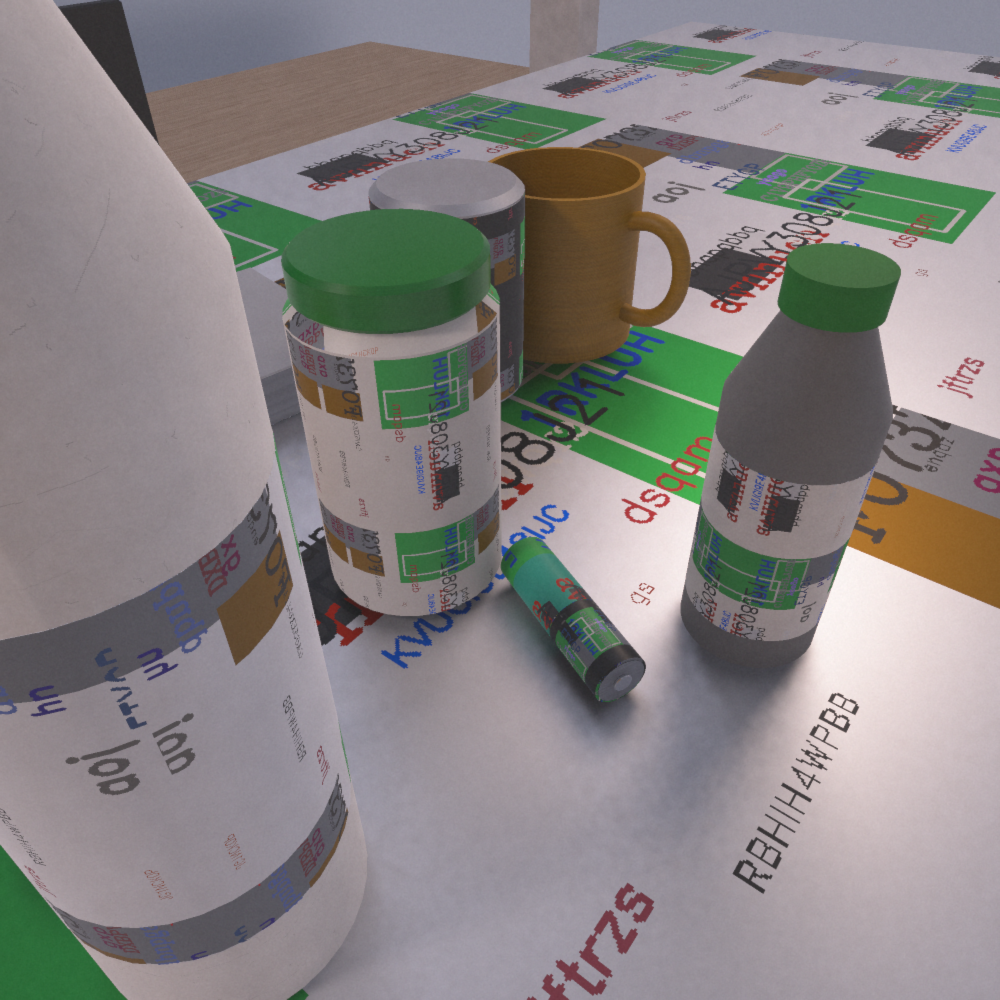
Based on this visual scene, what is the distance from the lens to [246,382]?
0.129 meters

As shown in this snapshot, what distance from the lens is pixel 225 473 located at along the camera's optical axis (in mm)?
125

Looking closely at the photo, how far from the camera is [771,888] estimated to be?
23.4 cm

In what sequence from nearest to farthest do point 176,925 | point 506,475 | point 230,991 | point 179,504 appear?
point 179,504 < point 176,925 < point 230,991 < point 506,475

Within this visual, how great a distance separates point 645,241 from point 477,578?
38.5cm

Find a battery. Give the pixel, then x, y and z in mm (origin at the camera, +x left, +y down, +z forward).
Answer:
(573, 620), at (-26, 43, 288)

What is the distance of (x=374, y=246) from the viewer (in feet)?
0.820

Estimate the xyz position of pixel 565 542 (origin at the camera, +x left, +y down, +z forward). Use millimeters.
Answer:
(-28, 18, 348)

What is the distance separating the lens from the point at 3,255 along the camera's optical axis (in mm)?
92

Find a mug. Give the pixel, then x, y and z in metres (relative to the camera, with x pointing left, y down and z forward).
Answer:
(587, 252), at (-0.046, -0.130, 0.425)

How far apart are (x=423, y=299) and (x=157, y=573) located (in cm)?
13.4

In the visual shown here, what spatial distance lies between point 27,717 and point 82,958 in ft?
0.460

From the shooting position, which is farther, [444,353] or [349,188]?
[349,188]

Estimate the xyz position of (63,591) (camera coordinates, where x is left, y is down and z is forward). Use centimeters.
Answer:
(6.0, 1.3, 11.2)

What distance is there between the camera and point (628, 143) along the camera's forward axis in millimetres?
790

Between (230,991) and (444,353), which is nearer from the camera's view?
(230,991)

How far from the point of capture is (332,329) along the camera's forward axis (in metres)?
0.241

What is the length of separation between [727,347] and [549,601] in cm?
25.1

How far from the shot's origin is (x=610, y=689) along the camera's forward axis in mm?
278
